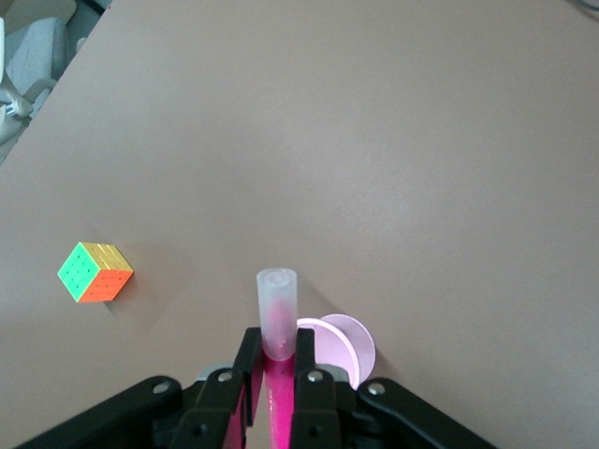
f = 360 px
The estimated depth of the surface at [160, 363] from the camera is 19.4 inches.
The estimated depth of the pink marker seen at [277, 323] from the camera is 5.5 inches.
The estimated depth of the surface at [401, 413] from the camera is 3.9 inches.
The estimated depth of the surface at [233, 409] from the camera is 3.9 inches.
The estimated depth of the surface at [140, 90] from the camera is 22.5 inches.
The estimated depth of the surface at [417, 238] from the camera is 15.5 inches.
